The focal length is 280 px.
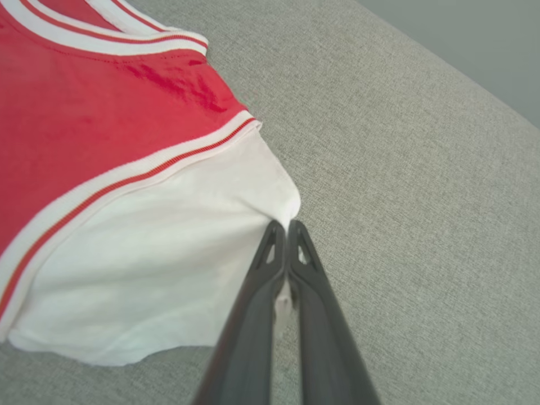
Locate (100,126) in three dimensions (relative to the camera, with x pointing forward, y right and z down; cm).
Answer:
(14.6, -9.0, -4.1)

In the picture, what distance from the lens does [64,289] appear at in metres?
0.119

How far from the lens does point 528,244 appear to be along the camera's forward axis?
0.204 metres

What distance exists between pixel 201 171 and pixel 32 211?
79mm

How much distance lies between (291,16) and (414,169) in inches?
6.04

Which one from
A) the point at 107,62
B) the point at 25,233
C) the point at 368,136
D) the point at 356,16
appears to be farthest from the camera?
the point at 356,16

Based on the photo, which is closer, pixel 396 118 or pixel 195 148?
pixel 195 148

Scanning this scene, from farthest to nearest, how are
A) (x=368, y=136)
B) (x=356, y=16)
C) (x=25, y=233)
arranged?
(x=356, y=16) > (x=368, y=136) > (x=25, y=233)

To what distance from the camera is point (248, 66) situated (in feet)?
0.623

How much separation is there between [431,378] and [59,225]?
0.220 meters

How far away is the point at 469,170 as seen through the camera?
0.210m

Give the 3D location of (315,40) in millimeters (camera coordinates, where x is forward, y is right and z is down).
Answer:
(212, 36, -126)

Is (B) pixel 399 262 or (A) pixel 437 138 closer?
(B) pixel 399 262

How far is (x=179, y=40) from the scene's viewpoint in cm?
17.2

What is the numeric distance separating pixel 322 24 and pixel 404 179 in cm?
14.3

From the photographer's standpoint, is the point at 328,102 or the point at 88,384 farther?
the point at 328,102

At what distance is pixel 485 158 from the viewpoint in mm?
217

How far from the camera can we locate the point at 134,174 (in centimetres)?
13.8

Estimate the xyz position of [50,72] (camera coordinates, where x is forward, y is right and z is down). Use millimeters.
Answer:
(150, -122, -72)

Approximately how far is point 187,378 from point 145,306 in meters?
0.048

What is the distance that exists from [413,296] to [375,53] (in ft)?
0.629

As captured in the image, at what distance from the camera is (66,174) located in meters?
0.135

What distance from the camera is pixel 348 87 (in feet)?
0.674
